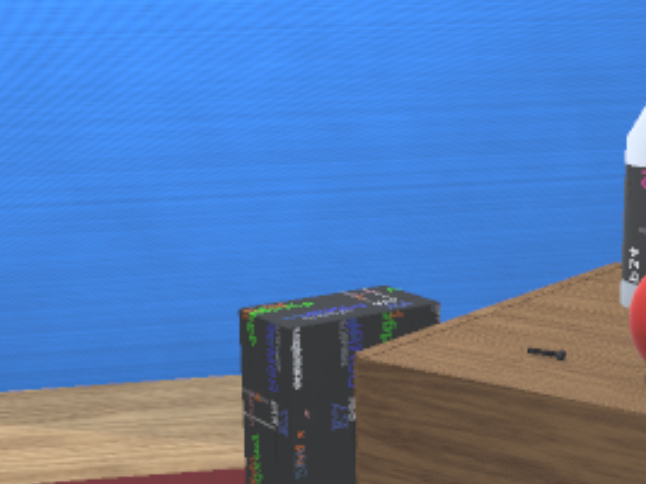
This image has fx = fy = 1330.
Say the depth of the point at (557, 42). (Unit: m)
=> 1.247
camera to the box @ (310, 422) distance pls
(Unit: m)
=> 0.770
Is the point at (625, 318) nearer to the camera than the point at (615, 475), or the other way round?
=> point at (615, 475)
Compare the depth of the point at (315, 465) and the point at (293, 131). Which is farther?
=> point at (293, 131)
